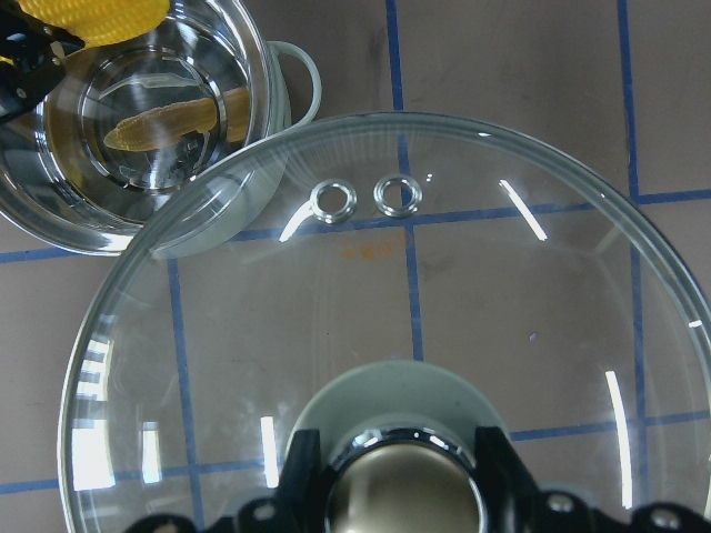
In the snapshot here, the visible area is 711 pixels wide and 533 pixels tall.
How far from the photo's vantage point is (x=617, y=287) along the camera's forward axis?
474mm

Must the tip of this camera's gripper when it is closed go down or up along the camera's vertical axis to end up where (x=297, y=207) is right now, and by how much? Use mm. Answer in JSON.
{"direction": "up", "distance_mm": 84}

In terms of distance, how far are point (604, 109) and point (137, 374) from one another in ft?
1.66

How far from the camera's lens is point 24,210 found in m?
0.38

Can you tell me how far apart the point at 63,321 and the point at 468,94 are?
466 mm

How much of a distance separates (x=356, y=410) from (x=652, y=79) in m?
0.53

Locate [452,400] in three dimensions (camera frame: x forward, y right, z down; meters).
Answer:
(0.149, 0.026, 0.040)

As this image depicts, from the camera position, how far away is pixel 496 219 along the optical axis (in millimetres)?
482

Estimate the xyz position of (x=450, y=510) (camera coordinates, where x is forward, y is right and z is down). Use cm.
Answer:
(12.4, 2.1, 6.0)

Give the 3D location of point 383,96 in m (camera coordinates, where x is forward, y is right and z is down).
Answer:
(0.511, 0.021, -0.167)

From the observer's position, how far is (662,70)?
0.52 m

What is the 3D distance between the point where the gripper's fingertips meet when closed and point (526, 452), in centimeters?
43.3

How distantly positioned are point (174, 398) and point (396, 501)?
0.433ft

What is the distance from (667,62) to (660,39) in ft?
0.08

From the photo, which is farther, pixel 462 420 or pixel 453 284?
pixel 453 284

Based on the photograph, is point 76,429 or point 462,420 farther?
point 76,429

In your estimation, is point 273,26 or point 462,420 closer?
point 462,420

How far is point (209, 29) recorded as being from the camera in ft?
1.43

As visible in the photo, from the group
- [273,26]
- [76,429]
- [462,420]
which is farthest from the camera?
[273,26]

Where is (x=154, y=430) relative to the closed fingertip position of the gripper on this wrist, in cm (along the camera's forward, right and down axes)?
(5.0, -9.6, 0.8)

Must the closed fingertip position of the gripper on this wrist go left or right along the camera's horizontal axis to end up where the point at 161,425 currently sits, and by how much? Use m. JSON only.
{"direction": "left", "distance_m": 0.094}

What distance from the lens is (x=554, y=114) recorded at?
0.52 m

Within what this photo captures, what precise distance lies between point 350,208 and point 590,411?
42.4 cm

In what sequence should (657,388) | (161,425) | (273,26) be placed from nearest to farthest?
1. (161,425)
2. (657,388)
3. (273,26)

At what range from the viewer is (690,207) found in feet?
1.75

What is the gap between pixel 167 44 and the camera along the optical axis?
45.1cm

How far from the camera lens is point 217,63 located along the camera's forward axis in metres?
0.45
